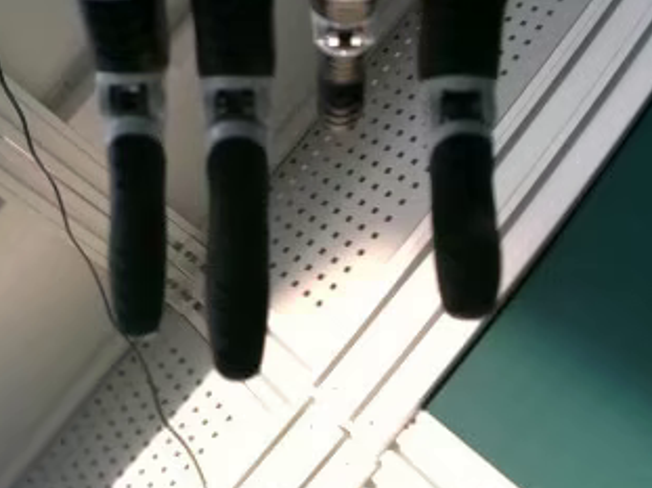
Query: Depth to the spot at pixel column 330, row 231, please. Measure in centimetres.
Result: Around 81.6 centimetres.
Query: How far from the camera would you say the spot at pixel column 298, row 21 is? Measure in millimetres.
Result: It's 813 millimetres away.
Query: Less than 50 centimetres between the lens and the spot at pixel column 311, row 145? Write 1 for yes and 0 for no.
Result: 0
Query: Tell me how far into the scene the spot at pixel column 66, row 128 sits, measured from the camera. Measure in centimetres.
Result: It's 70.7 centimetres away.
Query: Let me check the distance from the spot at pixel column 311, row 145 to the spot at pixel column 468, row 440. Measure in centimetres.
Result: Somewhere around 38.8 centimetres.
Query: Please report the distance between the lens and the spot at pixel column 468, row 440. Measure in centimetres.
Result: It's roughly 65.6 centimetres from the lens.
